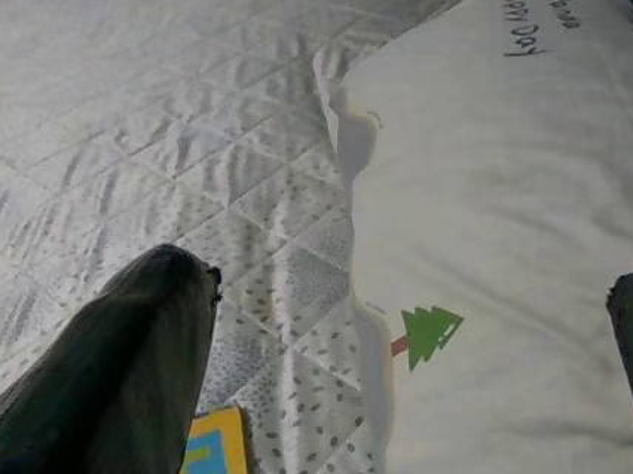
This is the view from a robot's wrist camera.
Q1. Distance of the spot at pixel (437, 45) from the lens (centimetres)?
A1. Close to 56.6 centimetres.

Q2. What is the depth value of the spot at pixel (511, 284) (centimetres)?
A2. I'd say 35.1 centimetres.

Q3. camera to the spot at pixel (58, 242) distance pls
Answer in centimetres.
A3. Depth: 71.5 centimetres.

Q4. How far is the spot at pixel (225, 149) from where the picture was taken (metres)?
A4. Roughly 0.801 metres from the viewpoint.

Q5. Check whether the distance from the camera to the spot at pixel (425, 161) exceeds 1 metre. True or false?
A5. false

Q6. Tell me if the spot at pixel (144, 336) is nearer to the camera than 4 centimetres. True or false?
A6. false

